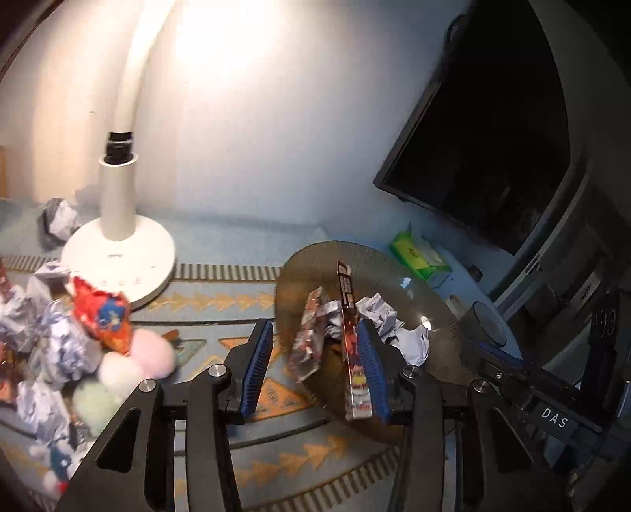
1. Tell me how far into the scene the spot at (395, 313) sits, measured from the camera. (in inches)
about 11.3 inches
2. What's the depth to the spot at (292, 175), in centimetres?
about 36.7 centimetres
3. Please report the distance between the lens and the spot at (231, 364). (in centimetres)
about 8.2 centimetres
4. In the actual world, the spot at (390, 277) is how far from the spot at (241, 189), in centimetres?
about 26.2 centimetres
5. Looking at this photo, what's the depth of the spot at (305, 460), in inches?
about 6.6 inches
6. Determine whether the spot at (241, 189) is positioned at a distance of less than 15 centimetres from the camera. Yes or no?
no
